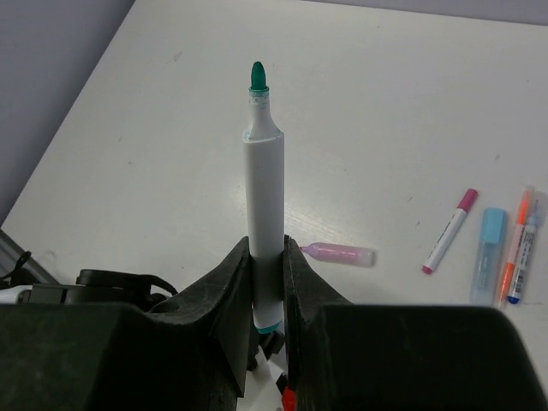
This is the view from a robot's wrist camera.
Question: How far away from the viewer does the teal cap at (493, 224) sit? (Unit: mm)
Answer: 407 mm

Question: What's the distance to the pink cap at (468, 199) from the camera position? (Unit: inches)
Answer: 16.8 in

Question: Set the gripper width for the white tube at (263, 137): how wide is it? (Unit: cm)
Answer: 1.3 cm

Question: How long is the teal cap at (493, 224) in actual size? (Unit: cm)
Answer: 4.4 cm

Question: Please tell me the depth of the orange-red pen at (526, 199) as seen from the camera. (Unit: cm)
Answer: 40.6 cm

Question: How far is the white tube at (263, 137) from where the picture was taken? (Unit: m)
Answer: 0.100 m

